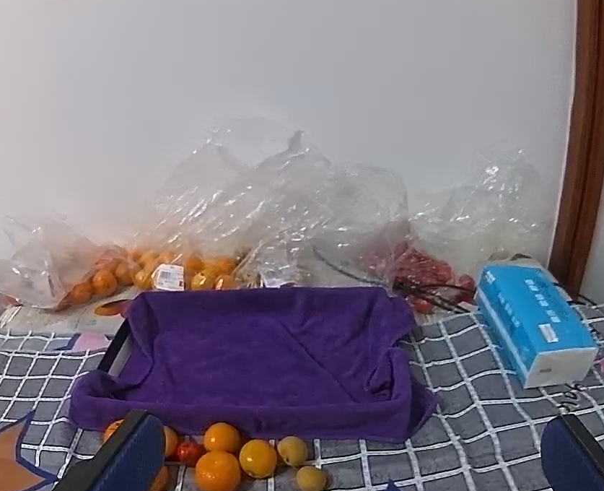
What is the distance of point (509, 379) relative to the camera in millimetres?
413

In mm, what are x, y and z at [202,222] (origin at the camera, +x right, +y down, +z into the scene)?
(-144, -35, 631)

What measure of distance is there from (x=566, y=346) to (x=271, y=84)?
509mm

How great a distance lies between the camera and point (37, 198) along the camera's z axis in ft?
2.241

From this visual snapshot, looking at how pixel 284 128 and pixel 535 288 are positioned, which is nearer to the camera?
pixel 535 288

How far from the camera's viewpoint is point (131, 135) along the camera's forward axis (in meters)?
0.643

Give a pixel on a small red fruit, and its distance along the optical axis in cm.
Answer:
[190,450], 36.1 cm

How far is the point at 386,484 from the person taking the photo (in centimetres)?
32.8

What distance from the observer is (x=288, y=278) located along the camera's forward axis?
593 millimetres

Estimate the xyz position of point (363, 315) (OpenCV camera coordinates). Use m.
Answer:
(0.073, 0.083, 0.526)

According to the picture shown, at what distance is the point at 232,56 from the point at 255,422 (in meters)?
0.484

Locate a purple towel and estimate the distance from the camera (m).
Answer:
[265,357], 0.489 m

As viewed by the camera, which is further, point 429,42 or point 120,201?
point 120,201

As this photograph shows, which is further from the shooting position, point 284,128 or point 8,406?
point 284,128

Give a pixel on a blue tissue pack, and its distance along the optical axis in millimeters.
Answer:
(537, 320), 413 millimeters

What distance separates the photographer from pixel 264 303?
556mm

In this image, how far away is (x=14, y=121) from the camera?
0.622 m

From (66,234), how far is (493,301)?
1.899 feet

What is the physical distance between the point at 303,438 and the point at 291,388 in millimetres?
67

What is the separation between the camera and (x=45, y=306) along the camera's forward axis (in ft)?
1.897
